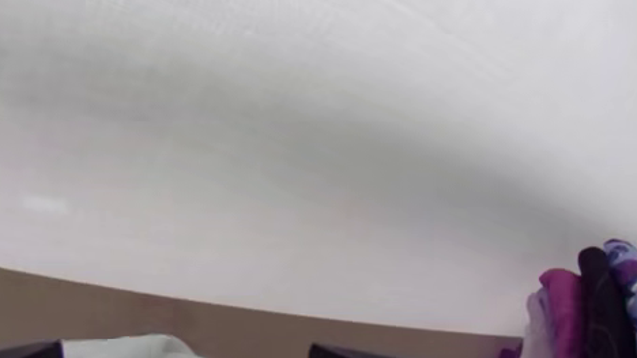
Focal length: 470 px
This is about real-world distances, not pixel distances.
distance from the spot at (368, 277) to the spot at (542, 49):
23.5 cm
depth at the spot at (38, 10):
19.3 cm
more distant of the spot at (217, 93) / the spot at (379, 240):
The spot at (379, 240)
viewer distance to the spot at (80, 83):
23.0 cm
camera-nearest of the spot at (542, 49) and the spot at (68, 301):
The spot at (68, 301)
